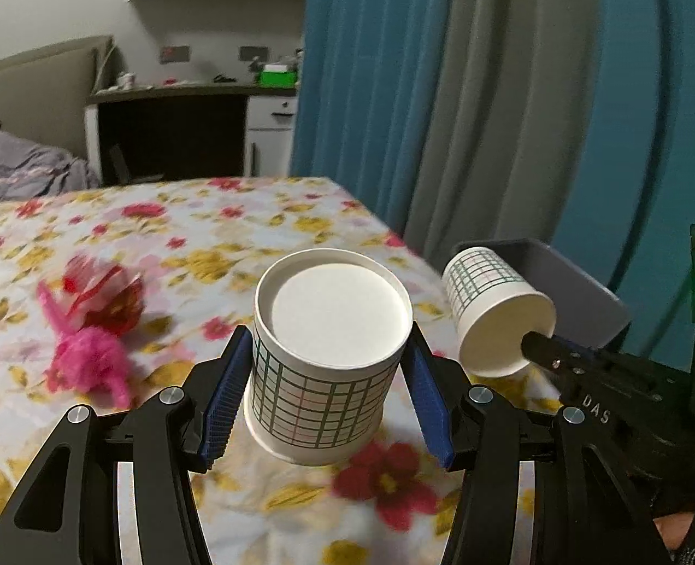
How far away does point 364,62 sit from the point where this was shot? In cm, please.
77.1 centimeters
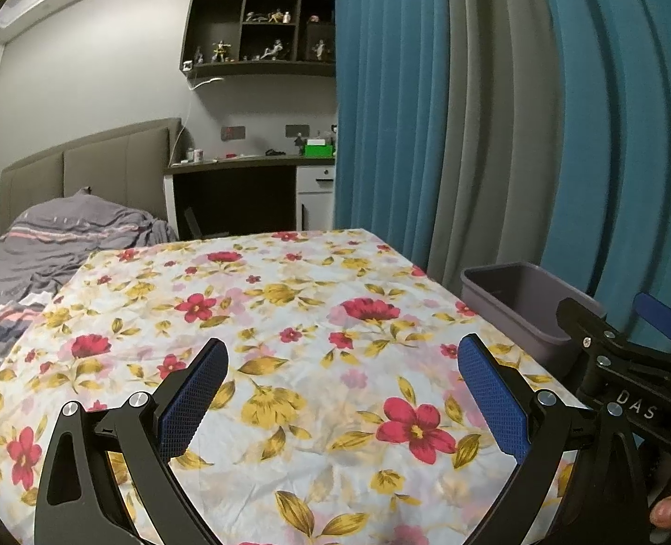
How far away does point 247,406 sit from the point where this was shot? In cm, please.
25.1 centimeters
